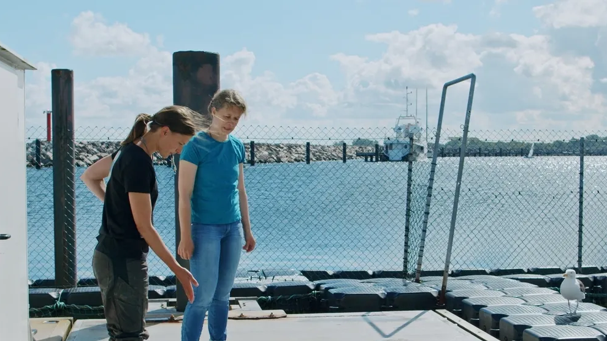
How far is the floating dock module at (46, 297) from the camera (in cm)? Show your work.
Endpoints: (28, 297), (59, 297)
Physical size ≈ 34.5 cm
Size in pixels = 59 - 28 = 31 px
Focal length ≈ 870 px
Depth = focal length * physical size / size in pixels = 870 * 34.5 / 31 = 968.2 cm
